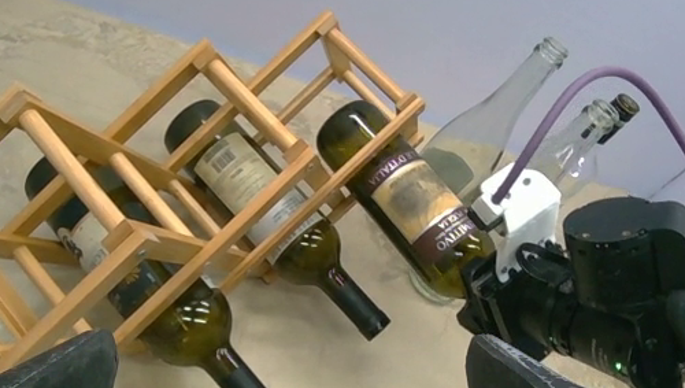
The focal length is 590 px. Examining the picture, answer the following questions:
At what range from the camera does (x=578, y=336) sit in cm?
40.7

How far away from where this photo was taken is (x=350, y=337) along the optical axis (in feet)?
2.108

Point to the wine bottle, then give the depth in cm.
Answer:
(403, 195), 53.9 cm

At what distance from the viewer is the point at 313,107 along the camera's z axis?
2.868 ft

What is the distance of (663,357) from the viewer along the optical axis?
37.0 cm

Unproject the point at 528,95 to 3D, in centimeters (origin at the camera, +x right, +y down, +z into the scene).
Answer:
(19.3, -10.1, 63.5)

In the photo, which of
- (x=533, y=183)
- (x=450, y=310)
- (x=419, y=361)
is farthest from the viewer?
(x=450, y=310)

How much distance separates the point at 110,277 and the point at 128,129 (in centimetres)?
16.8

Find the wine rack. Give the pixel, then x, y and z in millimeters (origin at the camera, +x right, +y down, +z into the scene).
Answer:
(74, 174), at (-154, -11, 335)

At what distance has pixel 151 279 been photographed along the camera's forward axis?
0.440m

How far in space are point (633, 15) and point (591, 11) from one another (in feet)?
0.209

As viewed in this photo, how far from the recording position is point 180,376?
0.529 meters

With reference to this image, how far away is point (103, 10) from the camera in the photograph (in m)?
0.812

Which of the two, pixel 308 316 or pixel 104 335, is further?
pixel 308 316

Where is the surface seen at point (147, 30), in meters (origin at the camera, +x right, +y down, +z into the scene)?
(-0.270, -0.223, 0.824)

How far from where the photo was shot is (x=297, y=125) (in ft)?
2.738

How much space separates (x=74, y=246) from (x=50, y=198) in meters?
0.049

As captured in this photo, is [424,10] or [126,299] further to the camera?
[424,10]

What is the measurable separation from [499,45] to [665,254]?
611 mm
